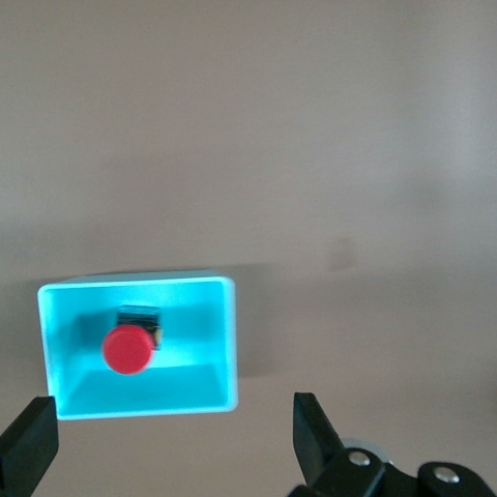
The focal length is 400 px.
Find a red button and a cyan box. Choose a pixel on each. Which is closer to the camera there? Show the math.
Red button: pixel (127, 347), depth ≈ 31.4 cm
Cyan box: pixel (189, 378), depth ≈ 37.3 cm
Depths: 31.4 < 37.3
Closer: red button
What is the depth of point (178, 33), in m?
0.35
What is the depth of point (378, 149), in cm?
37.2
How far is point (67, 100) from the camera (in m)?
0.36
